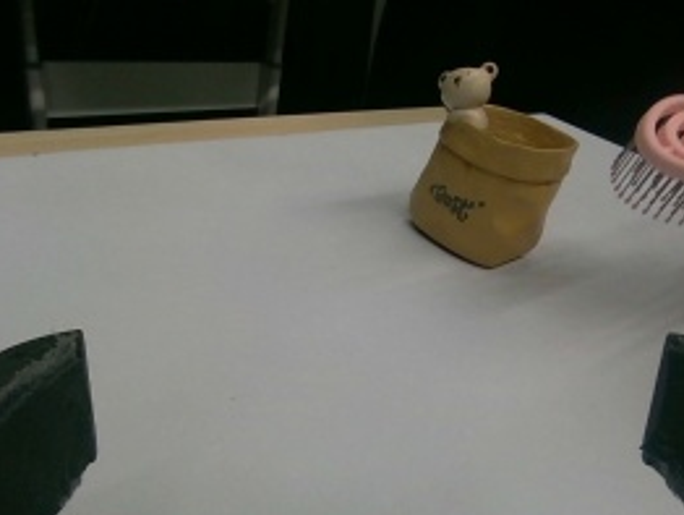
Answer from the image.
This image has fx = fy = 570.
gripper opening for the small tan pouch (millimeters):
76
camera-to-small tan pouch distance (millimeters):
314
